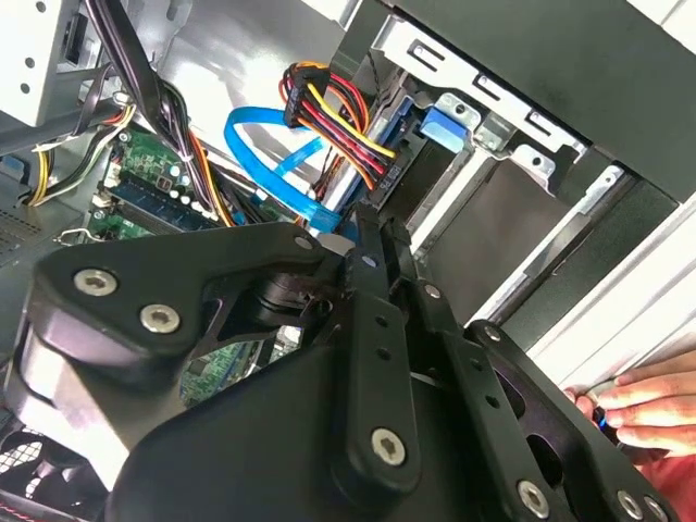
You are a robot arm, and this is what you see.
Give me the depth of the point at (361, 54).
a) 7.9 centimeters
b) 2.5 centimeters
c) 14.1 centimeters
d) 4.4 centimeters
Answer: c
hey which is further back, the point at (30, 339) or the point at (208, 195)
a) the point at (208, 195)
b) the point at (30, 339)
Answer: a
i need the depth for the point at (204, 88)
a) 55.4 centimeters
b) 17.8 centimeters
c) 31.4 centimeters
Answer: c
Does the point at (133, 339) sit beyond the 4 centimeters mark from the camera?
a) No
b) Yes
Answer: b
